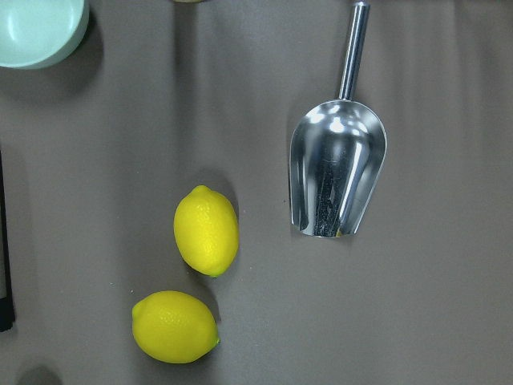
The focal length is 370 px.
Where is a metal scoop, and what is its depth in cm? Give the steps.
Location: (339, 139)
Edges: (312, 109), (386, 137)
Size in pixels = sqrt((386 - 312)**2 + (137 - 109)**2) = 79 px
Actual size ~ 8.0 cm
Distance from the camera = focal length * actual size / size in pixels = 370 * 8.0 / 79 = 37.5 cm
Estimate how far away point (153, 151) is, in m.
0.411
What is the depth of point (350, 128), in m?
0.373
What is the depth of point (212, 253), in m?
0.356
